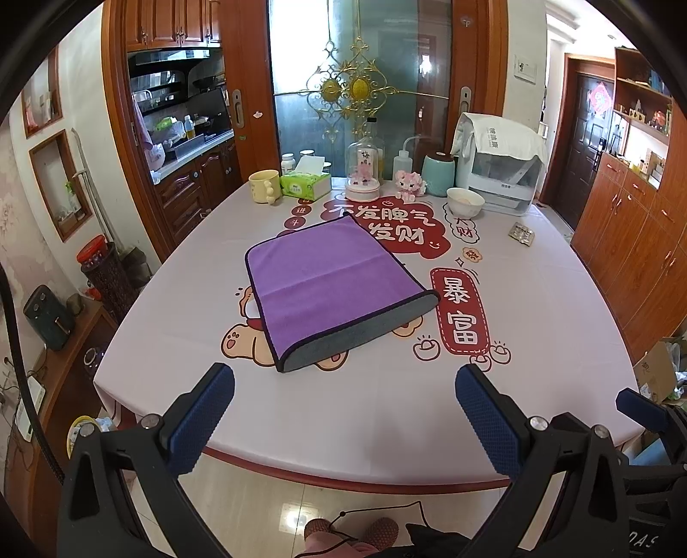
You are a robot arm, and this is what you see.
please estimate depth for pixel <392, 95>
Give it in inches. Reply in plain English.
Depth: 27 inches.
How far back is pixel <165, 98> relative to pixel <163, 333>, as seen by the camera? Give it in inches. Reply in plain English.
Just about 40 inches.
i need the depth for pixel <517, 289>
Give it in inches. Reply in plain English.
Roughly 19 inches.
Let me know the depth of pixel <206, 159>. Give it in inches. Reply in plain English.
Somewhere near 63 inches.
